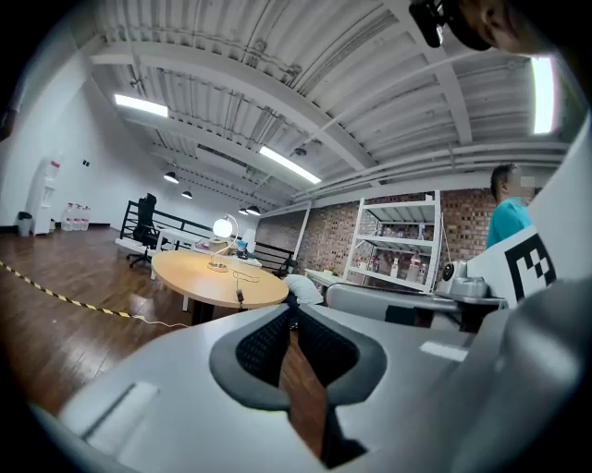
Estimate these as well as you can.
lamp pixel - [222, 227]
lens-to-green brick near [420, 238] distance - no green brick in this image
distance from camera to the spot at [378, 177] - 2.15 m
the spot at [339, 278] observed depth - 2.34 m
